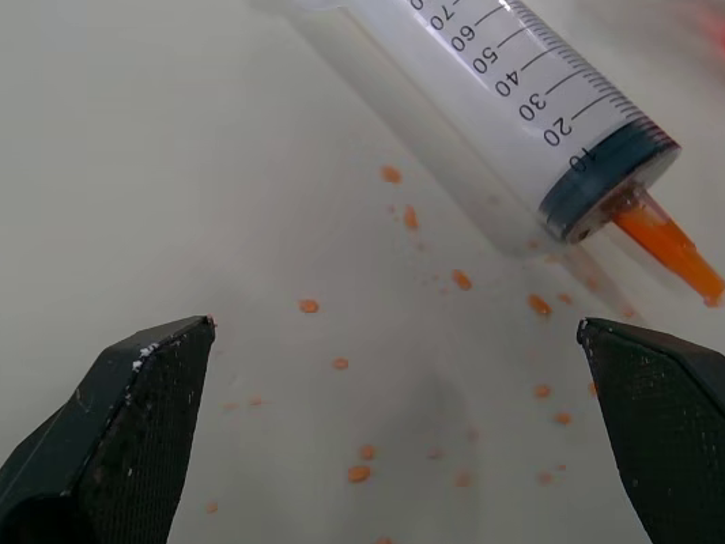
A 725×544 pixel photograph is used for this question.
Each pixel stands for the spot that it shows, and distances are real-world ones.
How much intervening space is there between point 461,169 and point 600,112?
0.043 m

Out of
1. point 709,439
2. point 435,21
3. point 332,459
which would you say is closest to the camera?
point 709,439

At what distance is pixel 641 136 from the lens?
144mm

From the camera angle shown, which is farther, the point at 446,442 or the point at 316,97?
the point at 316,97

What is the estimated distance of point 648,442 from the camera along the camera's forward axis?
7.8 cm

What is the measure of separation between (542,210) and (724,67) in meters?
0.136

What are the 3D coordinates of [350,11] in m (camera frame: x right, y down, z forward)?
(-0.004, -0.086, 0.180)

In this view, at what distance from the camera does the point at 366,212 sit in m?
0.159

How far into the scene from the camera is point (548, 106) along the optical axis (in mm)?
150

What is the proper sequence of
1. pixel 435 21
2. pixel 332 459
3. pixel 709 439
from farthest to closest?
pixel 435 21, pixel 332 459, pixel 709 439

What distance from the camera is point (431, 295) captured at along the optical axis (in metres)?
0.150

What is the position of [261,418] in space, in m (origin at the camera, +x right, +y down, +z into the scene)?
(-0.022, 0.032, 0.116)

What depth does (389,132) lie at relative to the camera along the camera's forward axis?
17.4 centimetres

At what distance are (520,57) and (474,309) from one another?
73mm

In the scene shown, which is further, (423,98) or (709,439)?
(423,98)

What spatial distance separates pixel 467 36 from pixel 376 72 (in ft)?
0.115

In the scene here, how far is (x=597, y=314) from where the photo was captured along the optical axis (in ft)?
0.520

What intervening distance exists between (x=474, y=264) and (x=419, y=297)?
0.072 ft

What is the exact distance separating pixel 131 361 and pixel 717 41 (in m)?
0.262

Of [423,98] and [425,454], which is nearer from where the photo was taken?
[425,454]

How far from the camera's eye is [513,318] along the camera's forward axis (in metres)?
0.153

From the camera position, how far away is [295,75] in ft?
0.577

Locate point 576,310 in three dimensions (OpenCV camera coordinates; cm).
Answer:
(6.3, 1.1, 15.9)
